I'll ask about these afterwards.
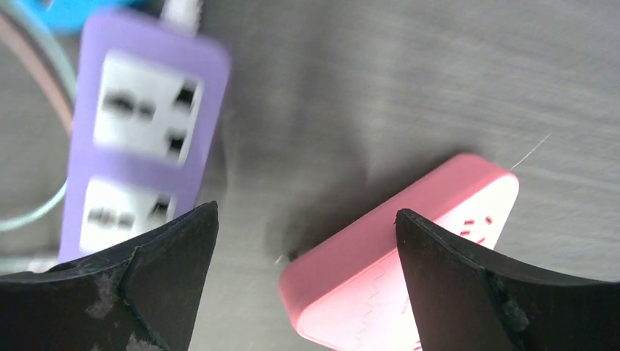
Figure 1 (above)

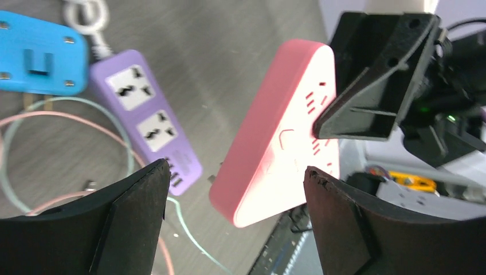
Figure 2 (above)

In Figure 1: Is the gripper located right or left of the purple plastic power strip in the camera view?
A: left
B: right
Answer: B
